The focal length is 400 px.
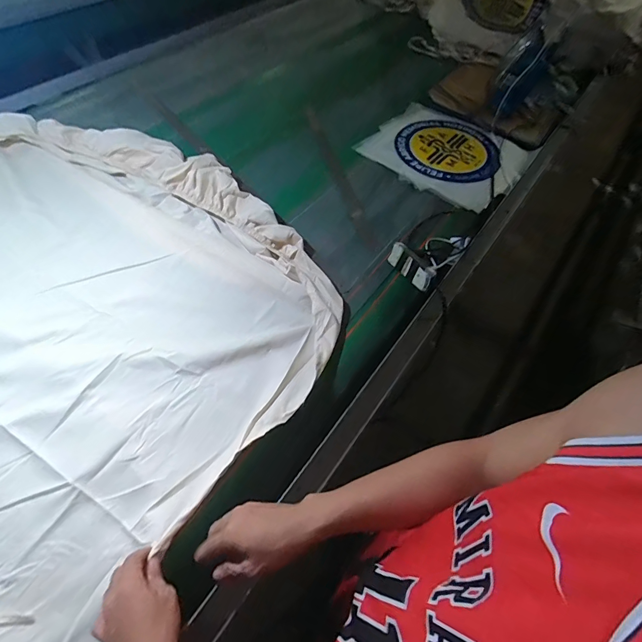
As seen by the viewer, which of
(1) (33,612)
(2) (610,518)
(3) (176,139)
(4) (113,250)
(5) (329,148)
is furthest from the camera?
(3) (176,139)

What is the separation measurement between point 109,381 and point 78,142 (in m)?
0.671

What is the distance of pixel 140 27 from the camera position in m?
1.350

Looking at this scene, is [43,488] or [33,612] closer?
[33,612]

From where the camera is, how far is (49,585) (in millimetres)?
509

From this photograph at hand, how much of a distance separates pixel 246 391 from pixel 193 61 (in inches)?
46.59

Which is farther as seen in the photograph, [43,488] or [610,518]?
[43,488]

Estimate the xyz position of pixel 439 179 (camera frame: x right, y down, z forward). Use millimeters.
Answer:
(304, -364, 1021)

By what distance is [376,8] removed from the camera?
204.6cm

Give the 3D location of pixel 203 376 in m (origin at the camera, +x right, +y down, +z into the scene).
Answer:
(-0.203, 0.097, 0.686)

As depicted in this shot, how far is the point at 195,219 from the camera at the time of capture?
87.5 centimetres

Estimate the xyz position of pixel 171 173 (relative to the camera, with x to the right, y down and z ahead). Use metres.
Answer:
(-0.354, -0.349, 0.938)

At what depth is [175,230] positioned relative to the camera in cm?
85.3

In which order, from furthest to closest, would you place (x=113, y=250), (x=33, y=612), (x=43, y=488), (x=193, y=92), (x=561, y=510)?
1. (x=193, y=92)
2. (x=113, y=250)
3. (x=43, y=488)
4. (x=33, y=612)
5. (x=561, y=510)

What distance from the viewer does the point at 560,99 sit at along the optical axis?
1.331m

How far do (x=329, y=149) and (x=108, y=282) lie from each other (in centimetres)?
62.6

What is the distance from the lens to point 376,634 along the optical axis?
364 millimetres

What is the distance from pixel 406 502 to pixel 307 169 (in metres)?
1.126

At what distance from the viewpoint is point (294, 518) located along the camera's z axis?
1.530 feet

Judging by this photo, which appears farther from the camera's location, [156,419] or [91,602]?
[156,419]

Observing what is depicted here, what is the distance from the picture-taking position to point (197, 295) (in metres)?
0.767

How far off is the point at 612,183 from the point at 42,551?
2.837 m

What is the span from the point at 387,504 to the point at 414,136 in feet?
3.268
